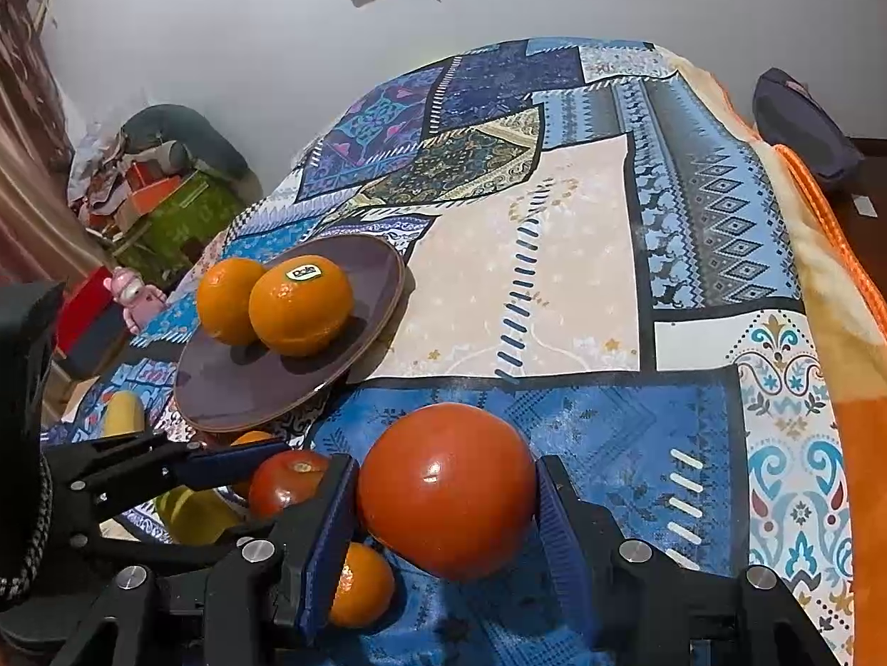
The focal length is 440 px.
Estimate how far from the lens the orange at pixel (302, 301) is.
1: 0.25 m
2: 0.14 m
3: 0.43 m
4: 0.08 m
Answer: 1
Measured side to side, is the orange at pixel (302, 301) larger than 0.09 m?
1: No
2: Yes
Answer: 1
depth check: the dark brown round plate vs the pink toy at pixel (140, 301), which is farther
1: the pink toy
2: the dark brown round plate
Answer: 1
